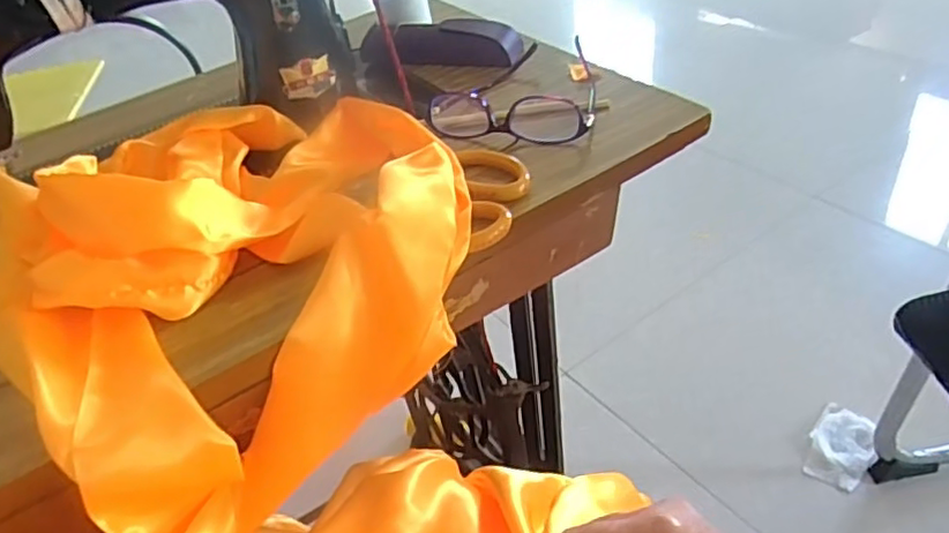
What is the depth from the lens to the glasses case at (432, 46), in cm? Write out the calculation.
Edges: (362, 39), (525, 44)
Physical size across the view ≈ 15.4 cm
Size in the image = √((525 − 362)² + (44 − 39)²) = 163 px
Focal length ≈ 690 px
Distance = focal length × physical size / size in the image = 690 × 15.4 / 163 = 65.2 cm
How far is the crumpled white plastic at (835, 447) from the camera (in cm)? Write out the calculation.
Edges: (857, 414), (826, 483)
Physical size across the view ≈ 12.3 cm
Size in the image = √((857 − 826)² + (483 − 414)²) = 76 px
Distance = focal length × physical size / size in the image = 690 × 12.3 / 76 = 111.7 cm
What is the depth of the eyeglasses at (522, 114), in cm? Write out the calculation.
Edges: (427, 123), (597, 107)
Physical size across the view ≈ 14.1 cm
Size in the image = √((597 − 427)² + (123 − 107)²) = 171 px
Distance = focal length × physical size / size in the image = 690 × 14.1 / 171 = 56.9 cm
